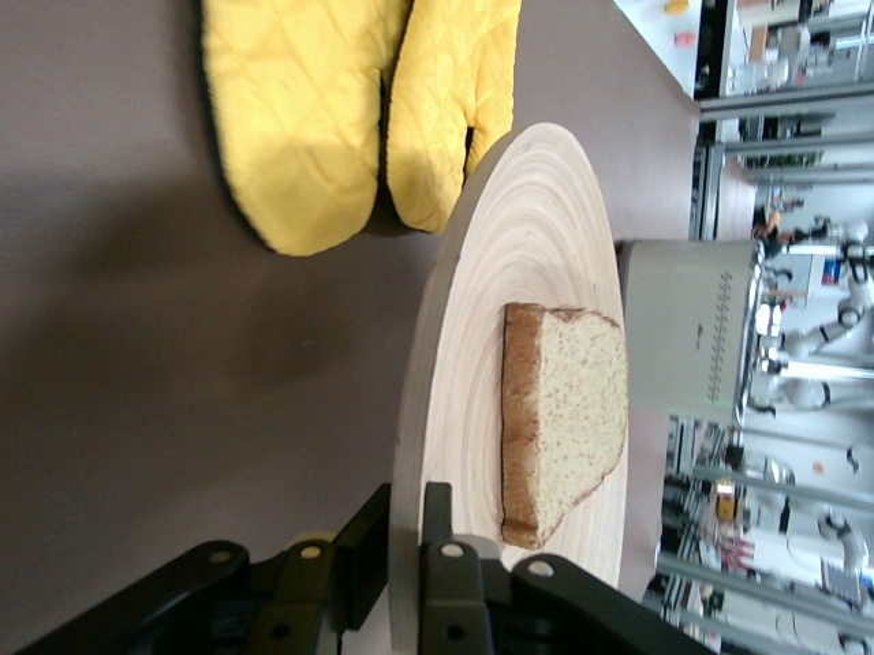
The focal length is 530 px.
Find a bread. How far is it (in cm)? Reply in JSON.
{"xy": [567, 410], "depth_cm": 27.0}
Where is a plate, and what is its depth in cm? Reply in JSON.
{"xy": [477, 314], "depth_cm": 21.6}
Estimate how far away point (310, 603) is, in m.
0.09
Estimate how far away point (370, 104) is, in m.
0.27
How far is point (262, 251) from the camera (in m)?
0.24
